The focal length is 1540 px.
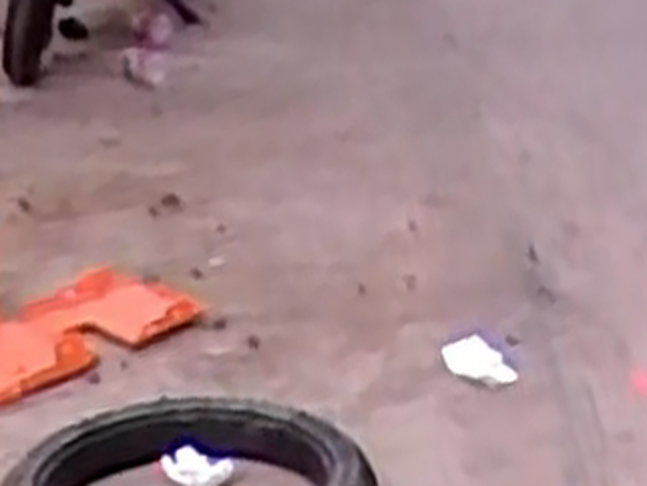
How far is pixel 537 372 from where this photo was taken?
5.985ft

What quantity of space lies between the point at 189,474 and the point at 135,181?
109.9 cm

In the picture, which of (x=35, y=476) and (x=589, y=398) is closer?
(x=35, y=476)

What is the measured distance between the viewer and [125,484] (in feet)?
5.150

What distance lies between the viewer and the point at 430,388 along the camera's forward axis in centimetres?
185.9

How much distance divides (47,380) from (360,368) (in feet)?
1.277

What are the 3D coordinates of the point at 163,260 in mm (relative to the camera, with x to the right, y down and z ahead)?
(-238, 26, 2290)

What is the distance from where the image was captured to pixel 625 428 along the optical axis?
1661mm

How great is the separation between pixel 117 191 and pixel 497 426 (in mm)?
1050

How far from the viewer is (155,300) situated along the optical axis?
211.7 cm

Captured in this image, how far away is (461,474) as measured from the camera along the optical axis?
1.652 m

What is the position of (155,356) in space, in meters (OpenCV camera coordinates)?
(-0.210, 0.142, 1.918)

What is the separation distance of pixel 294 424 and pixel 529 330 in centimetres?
43.4

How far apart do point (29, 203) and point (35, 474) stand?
1080 millimetres

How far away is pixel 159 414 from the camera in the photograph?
5.340 feet

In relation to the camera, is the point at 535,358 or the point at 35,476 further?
the point at 535,358

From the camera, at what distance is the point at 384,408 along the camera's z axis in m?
1.840

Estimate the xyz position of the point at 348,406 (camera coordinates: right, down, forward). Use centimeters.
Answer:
(3.0, 19.8, 185.7)

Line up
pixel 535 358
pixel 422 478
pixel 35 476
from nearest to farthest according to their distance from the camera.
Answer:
pixel 35 476 → pixel 422 478 → pixel 535 358

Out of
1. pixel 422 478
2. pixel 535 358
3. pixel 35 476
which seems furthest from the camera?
pixel 535 358

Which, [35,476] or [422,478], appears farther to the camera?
[422,478]

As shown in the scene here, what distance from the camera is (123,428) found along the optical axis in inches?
62.90

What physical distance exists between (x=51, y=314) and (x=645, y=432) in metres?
0.812
